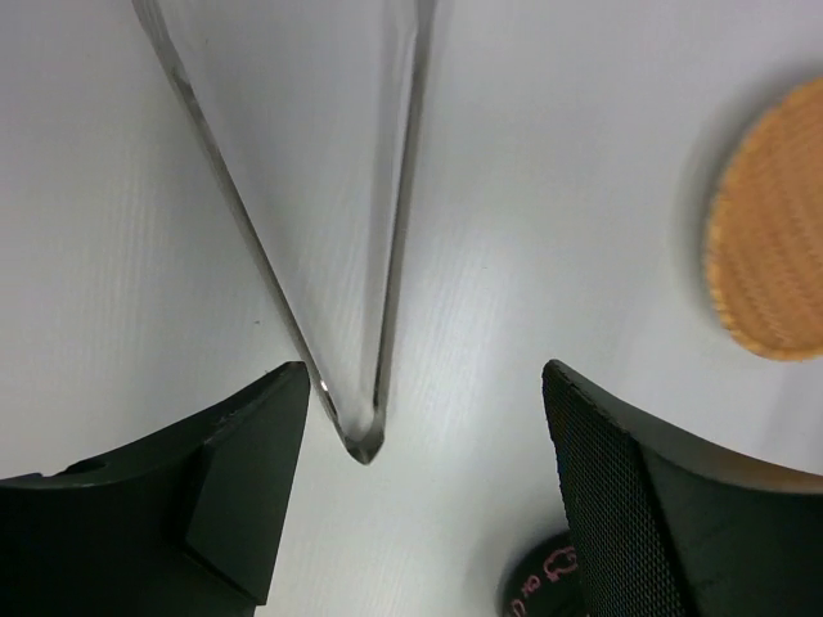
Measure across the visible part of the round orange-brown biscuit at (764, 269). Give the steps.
True size ≈ 14.8 cm
Edges: (764, 115), (764, 356)
Size in pixels = 356 − 115 = 241 px
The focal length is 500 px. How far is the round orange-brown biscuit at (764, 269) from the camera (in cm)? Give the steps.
Depth = focal length × true size / size in pixels = 500 × 14.8 / 241 = 30.7 cm
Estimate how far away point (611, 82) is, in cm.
27.1
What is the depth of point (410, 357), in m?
0.284
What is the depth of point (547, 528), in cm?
34.3
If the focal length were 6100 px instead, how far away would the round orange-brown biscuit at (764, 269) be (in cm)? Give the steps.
Depth = focal length × true size / size in pixels = 6100 × 14.8 / 241 = 374.6 cm
